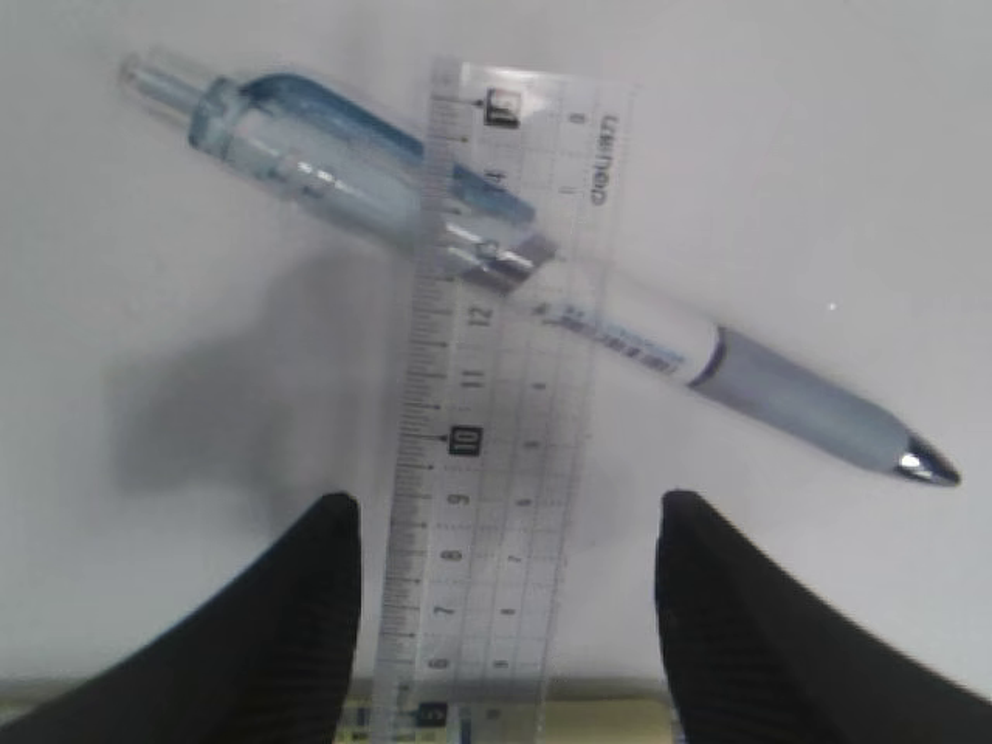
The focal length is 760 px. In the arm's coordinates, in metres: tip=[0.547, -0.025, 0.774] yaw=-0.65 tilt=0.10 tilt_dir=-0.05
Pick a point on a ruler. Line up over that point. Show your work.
Ruler: pixel (504, 403)
Going straight down, the gripper lands at: (505, 513)
Error right in the image ≈ 0.000 m
Error up in the image ≈ 0.020 m
Image right, in the arm's axes = (cos(yaw), sin(yaw)) = (cos(-0.65), sin(-0.65)) = (0.796, -0.605)
Image up, in the arm's axes = (-sin(yaw), cos(yaw)) = (0.605, 0.796)
Move = error right * image right + error up * image up = 0.000 * (0.796, -0.605) + 0.020 * (0.605, 0.796) = (0.012, 0.016) m
New position = tip + move = (0.547, -0.025) + (0.012, 0.016) = (0.559, -0.009) m
Length of the move = sqrt(0.012^2 + 0.016^2) = 0.02000 m
Lined up before the move (within 0.02 m)? 0.02000 >= 0.02, so no
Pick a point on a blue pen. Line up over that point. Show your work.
Blue pen: pixel (527, 279)
Going straight down, the gripper lands at: (505, 513)
Error right in the image ≈ 0.003 m
Error up in the image ≈ 0.040 m
Image right, in the arm's axes = (cos(yaw), sin(yaw)) = (cos(-0.65), sin(-0.65)) = (0.796, -0.605)
Image up, in the arm's axes = (-sin(yaw), cos(yaw)) = (0.605, 0.796)
Move = error right * image right + error up * image up = 0.003 * (0.796, -0.605) + 0.040 * (0.605, 0.796) = (0.027, 0.030) m
New position = tip + move = (0.547, -0.025) + (0.027, 0.030) = (0.574, 0.005) m
Length of the move = sqrt(0.027^2 + 0.030^2) = 0.040 m
Lined up before the move (within 0.02 m)? 0.040 >= 0.02, so no
